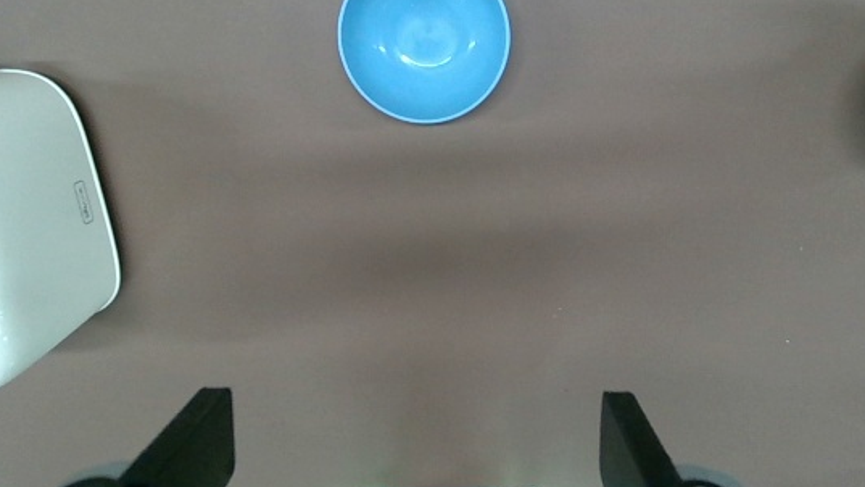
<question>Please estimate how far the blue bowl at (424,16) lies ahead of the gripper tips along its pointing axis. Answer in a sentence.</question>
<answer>I'd say 37.4 centimetres.</answer>
